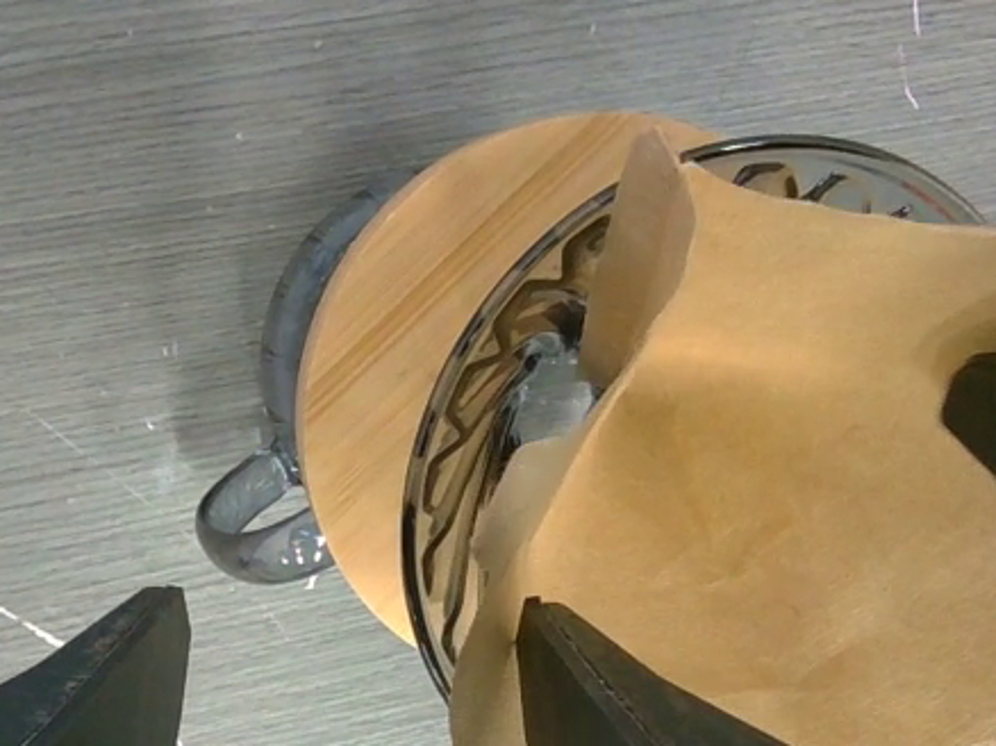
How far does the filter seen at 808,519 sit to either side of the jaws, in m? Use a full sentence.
The TCP must translate sideways to align with the filter seen at 808,519, by 0.071m to the right.
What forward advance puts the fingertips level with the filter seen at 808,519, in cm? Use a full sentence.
Projected onto the approach axis, the distance from the fingertips to the filter seen at 808,519 comes to 1.2cm.
